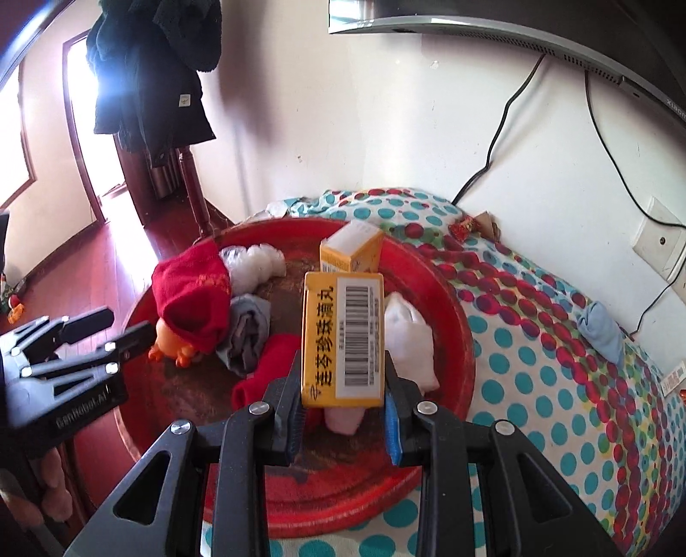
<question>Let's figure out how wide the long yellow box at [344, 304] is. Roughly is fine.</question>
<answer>30 mm</answer>
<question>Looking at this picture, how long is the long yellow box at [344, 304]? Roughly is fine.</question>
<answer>50 mm</answer>
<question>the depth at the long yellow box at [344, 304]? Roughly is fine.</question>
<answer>97 mm</answer>
